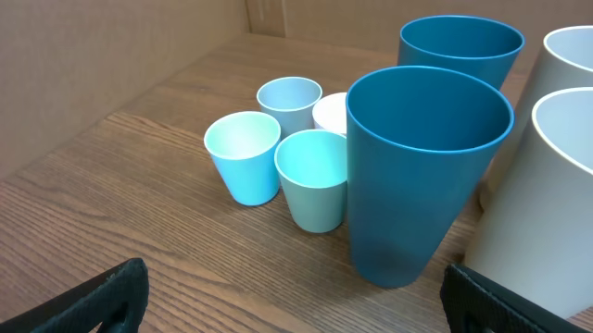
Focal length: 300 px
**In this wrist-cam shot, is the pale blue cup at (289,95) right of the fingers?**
no

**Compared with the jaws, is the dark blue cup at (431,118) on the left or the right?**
right

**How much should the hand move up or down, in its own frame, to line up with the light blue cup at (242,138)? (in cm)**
down by 4.7 centimeters

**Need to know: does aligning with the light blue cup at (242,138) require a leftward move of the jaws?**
yes

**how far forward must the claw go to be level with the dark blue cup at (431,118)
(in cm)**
14.1 centimeters

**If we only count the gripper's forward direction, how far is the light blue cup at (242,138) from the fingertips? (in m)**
0.247 meters

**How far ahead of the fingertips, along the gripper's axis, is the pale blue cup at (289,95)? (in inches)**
12.5 inches

